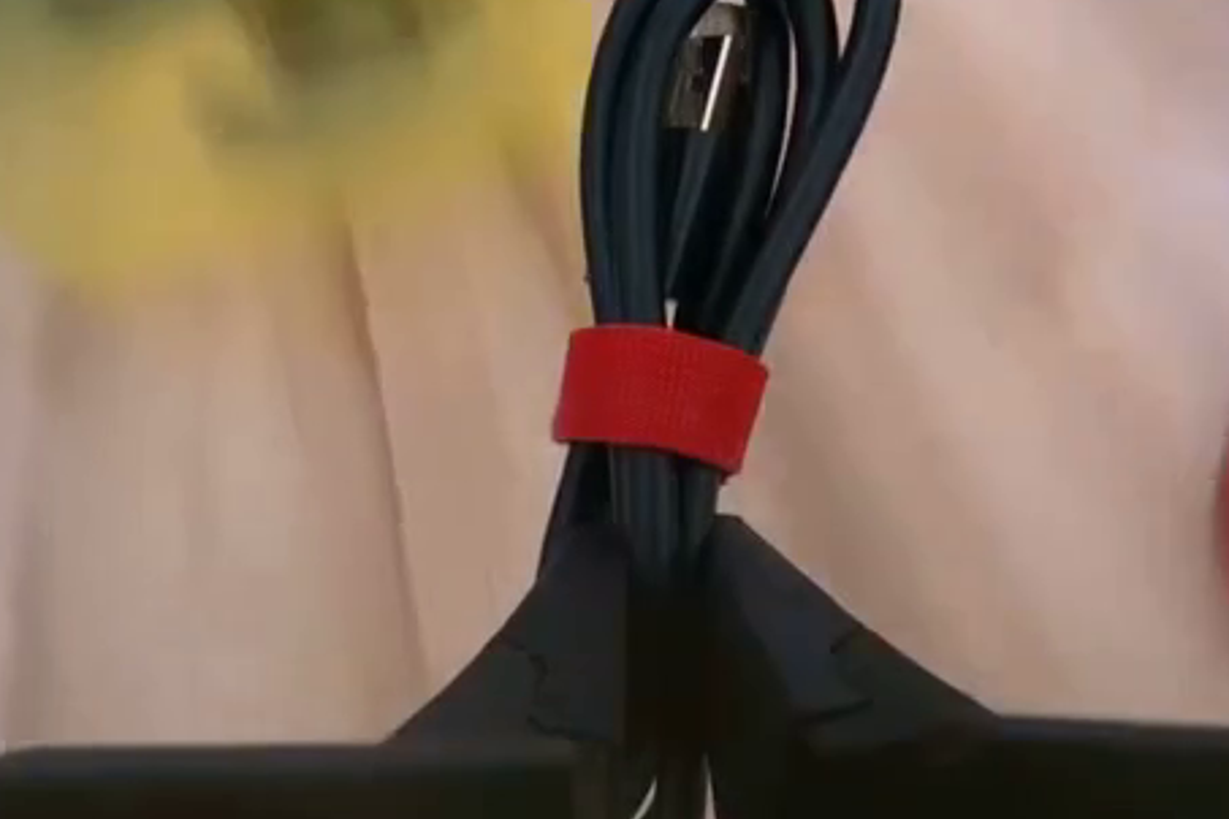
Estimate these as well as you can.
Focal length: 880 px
Let's figure out how wide the red strap is. Reply in plain English.
13 mm, roughly.

Longest visible extent of the red strap? Reply in plain English.
Around 23 mm long.

Where along the depth axis is the red strap, counting from the camera? Reply in plain English.
That's 96 mm.

